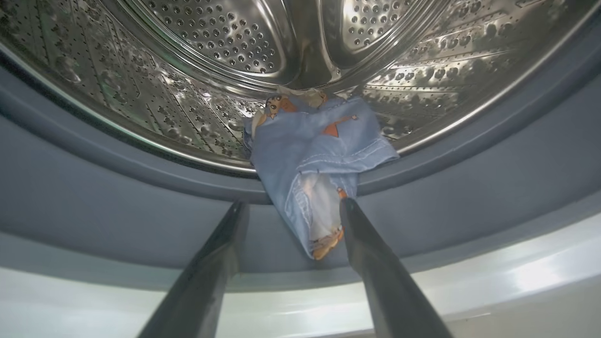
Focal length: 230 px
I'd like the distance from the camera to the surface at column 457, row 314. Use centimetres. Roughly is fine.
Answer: The depth of the surface at column 457, row 314 is 18 centimetres.
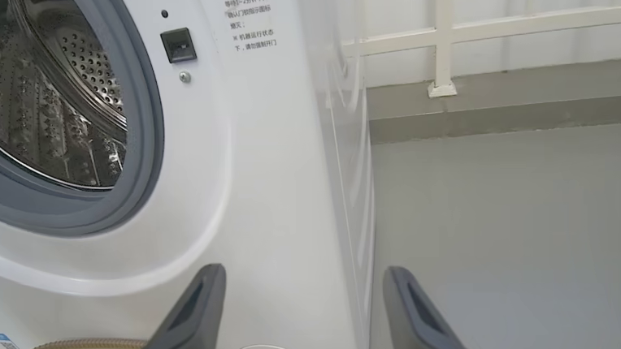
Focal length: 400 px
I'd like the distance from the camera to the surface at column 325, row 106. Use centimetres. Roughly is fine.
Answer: The depth of the surface at column 325, row 106 is 30 centimetres.
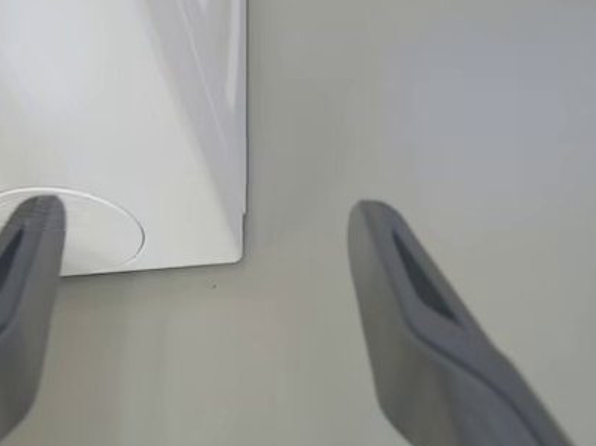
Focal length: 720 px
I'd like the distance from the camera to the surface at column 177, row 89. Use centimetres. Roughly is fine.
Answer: The depth of the surface at column 177, row 89 is 33 centimetres.
